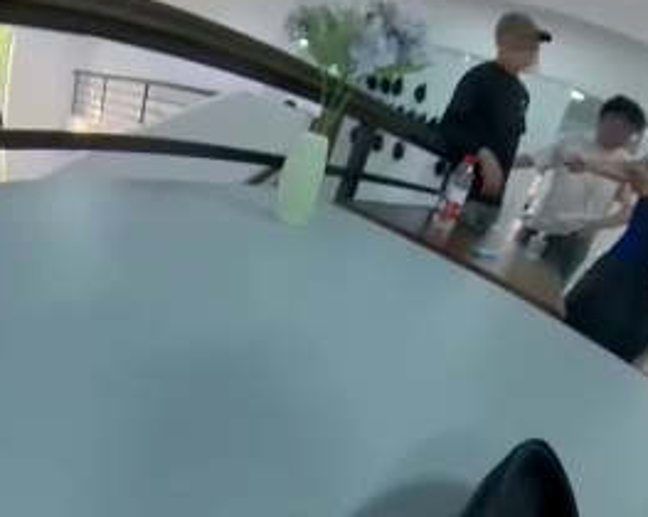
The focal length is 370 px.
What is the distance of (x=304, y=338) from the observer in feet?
0.847

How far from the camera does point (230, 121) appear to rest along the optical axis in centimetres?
251.4

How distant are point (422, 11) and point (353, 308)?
0.333m

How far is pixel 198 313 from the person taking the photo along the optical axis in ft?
0.806

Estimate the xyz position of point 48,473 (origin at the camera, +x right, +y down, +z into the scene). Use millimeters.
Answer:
(-108, 80, 107)

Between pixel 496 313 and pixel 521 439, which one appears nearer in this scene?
pixel 521 439

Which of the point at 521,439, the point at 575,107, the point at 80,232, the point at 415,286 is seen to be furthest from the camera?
the point at 575,107

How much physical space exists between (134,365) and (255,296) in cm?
12.6

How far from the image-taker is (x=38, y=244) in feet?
0.867

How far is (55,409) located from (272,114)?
9.509ft

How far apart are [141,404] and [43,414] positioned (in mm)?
46

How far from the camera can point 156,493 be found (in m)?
0.117

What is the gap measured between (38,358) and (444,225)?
1.117 metres

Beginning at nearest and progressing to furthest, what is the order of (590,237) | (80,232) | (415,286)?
(80,232) → (415,286) → (590,237)

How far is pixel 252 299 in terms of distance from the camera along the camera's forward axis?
0.288 metres

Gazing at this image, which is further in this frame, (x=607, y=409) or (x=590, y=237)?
(x=590, y=237)

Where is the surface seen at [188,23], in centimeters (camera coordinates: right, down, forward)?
(-21.0, -38.8, 55.1)

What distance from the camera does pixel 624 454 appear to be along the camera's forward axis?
0.242m

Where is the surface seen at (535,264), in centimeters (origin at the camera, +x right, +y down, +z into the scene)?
(70.7, 0.2, 117.1)

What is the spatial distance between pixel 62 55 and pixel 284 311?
5950 millimetres

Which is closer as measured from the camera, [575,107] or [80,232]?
[80,232]

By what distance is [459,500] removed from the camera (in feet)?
0.519

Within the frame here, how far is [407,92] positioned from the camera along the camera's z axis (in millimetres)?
4690
